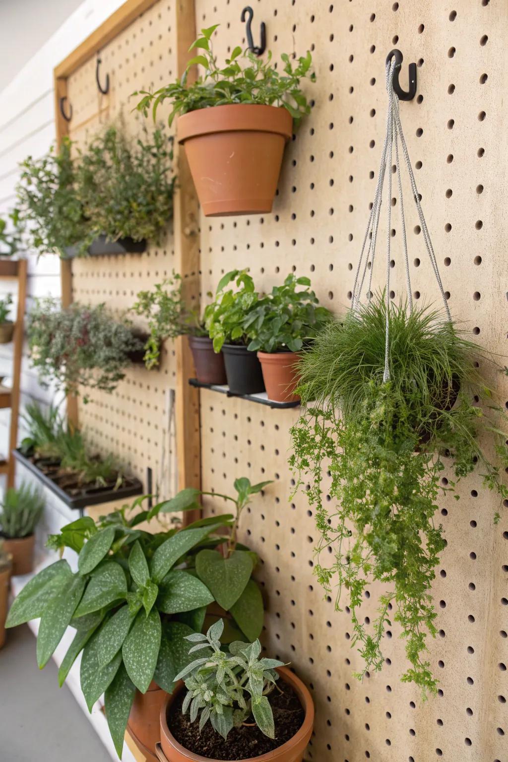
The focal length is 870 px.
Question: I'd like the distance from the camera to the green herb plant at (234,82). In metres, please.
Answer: Approximately 1.300 m.

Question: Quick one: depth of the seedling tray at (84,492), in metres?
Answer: 1.898 m.

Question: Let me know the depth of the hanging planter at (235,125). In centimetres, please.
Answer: Looks like 126.3 cm.

